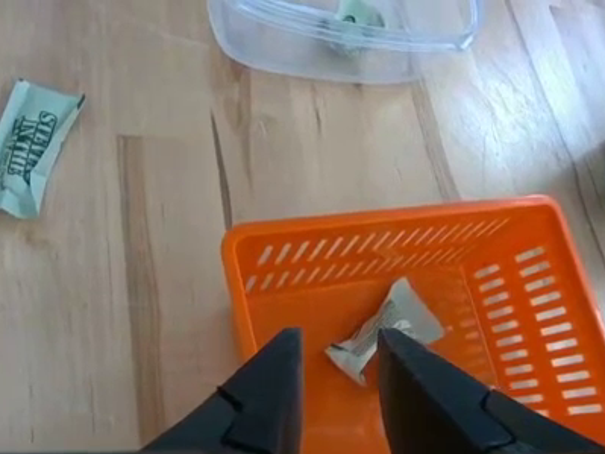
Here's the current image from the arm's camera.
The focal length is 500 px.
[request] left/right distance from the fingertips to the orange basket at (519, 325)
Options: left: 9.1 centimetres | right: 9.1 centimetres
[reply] right: 9.1 centimetres
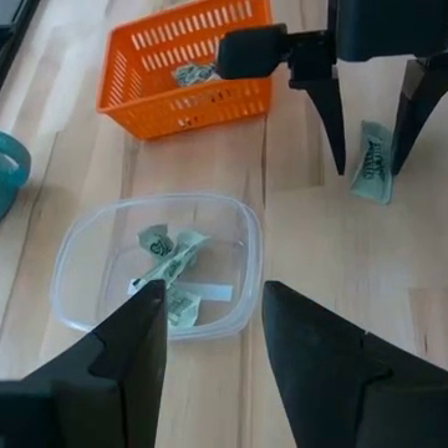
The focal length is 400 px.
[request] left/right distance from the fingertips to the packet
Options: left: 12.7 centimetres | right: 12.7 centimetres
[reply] right: 12.7 centimetres
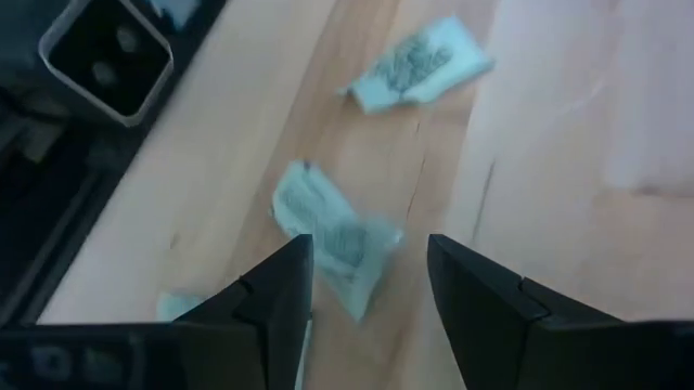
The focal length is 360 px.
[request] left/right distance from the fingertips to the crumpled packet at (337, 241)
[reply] left: 1.3 centimetres
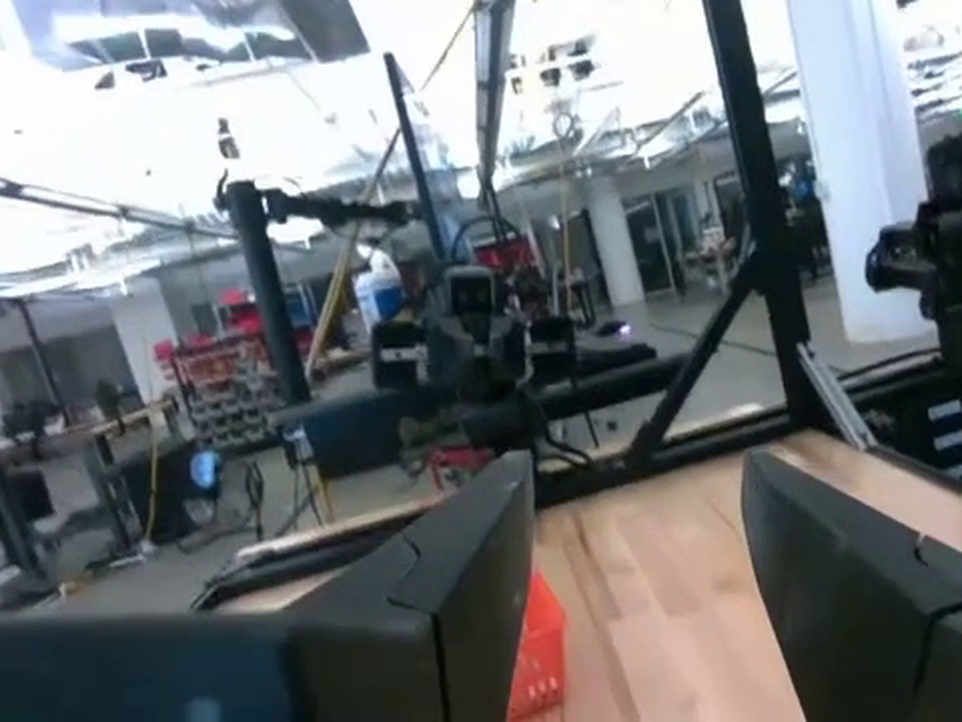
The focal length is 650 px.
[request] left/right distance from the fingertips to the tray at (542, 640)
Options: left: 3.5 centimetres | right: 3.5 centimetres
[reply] left: 3.5 centimetres
